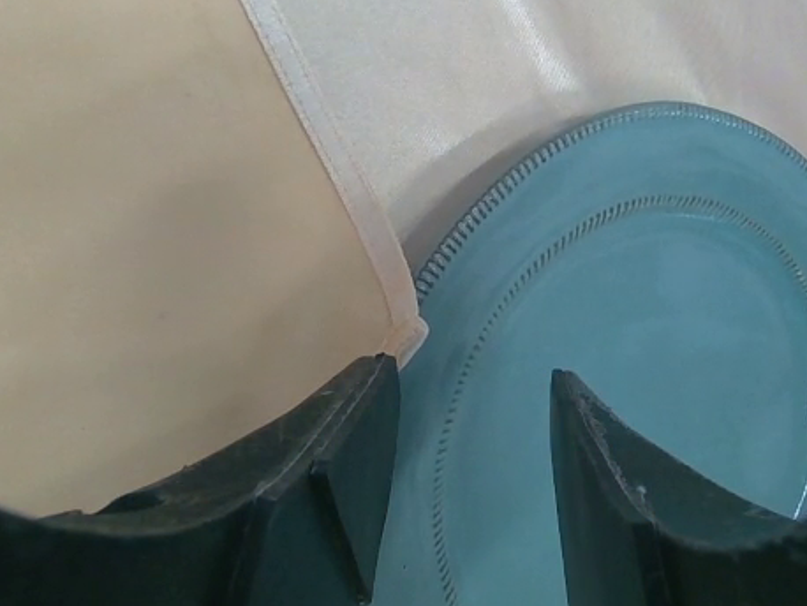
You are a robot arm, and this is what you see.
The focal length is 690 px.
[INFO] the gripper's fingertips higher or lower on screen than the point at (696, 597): Higher
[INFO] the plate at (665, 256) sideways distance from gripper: Right: 5.7 centimeters
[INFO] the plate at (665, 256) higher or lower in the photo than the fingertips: Higher
